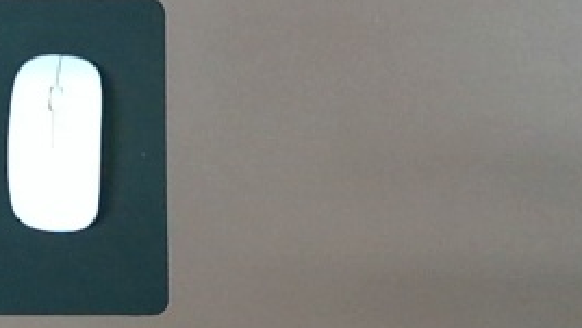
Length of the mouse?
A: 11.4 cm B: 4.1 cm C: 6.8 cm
A
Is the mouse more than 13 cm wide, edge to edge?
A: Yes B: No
B
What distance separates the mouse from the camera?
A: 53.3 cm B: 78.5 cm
A
